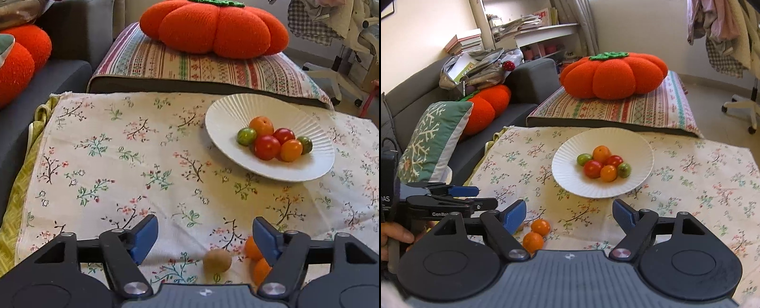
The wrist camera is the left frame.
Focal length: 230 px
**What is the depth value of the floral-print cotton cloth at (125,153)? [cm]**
32.6 cm.

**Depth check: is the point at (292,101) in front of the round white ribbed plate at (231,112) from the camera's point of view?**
Nope.

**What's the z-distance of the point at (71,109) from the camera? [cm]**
34.9 cm.

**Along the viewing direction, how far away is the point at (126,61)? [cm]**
44.3 cm.

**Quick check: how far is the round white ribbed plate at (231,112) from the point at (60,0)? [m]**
0.465 m.

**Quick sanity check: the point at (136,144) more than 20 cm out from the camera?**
Yep.

